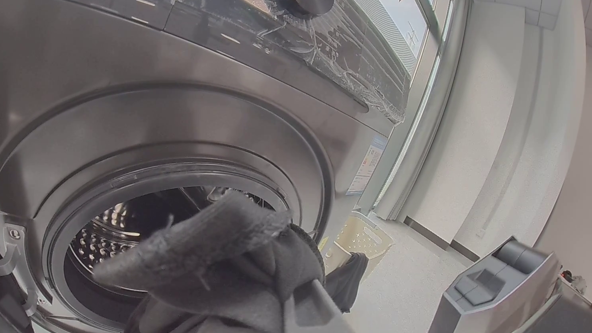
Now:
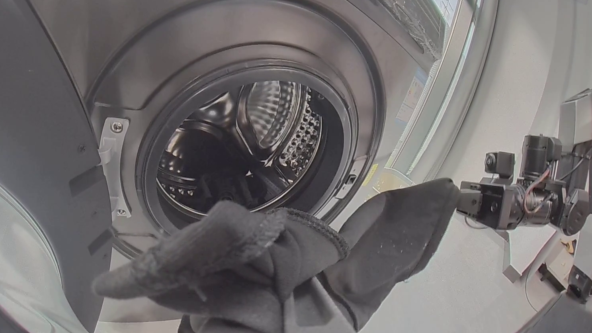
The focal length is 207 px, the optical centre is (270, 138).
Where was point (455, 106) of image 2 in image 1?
[418, 144]
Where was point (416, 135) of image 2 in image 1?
[380, 173]
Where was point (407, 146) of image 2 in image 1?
[372, 185]
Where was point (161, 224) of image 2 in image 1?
[78, 311]
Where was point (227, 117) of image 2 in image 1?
hidden
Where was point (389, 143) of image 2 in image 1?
[341, 217]
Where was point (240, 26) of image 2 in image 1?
[132, 124]
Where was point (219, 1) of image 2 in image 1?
[101, 96]
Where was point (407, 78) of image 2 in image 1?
[360, 151]
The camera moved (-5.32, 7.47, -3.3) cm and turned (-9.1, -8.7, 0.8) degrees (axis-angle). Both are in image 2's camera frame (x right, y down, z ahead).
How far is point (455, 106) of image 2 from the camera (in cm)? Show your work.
Match in image 1: (418, 144)
Lens distortion: too large to triangulate
Depth ≈ 151.3 cm
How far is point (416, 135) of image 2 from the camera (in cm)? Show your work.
Match in image 1: (380, 173)
Lens distortion: too large to triangulate
Depth ≈ 170.9 cm
